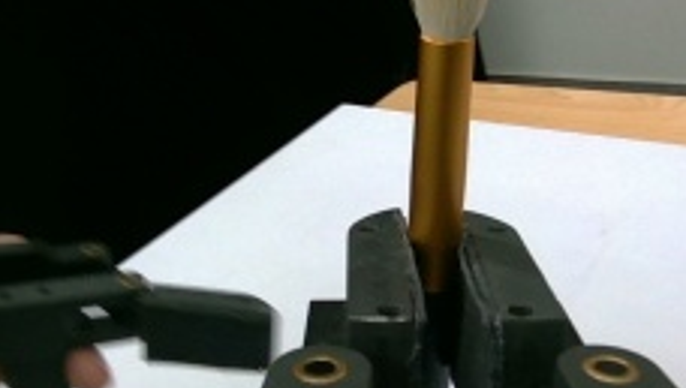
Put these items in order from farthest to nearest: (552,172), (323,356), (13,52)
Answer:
(13,52), (552,172), (323,356)

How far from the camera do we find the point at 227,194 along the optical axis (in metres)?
0.613

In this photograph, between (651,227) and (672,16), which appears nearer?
(651,227)

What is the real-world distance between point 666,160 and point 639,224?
66 mm

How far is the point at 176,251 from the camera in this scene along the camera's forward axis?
0.554 m

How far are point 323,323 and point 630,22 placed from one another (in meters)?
1.643

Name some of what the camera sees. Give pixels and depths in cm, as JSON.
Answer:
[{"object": "brush", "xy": [443, 151], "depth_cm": 9.3}]

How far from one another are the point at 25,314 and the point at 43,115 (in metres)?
1.107

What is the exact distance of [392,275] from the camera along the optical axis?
0.088m

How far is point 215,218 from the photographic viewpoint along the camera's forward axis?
0.582m

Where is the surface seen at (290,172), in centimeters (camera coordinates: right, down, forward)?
(-4.7, -1.8, 60.2)

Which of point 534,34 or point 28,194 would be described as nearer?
point 28,194

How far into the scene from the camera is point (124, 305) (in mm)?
188

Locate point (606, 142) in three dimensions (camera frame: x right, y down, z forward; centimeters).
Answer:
(18.6, -3.6, 45.5)

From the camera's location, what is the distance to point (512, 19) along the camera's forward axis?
1748mm

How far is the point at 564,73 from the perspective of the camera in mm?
1734

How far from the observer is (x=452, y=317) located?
0.321ft

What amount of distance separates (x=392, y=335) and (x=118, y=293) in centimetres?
13.1
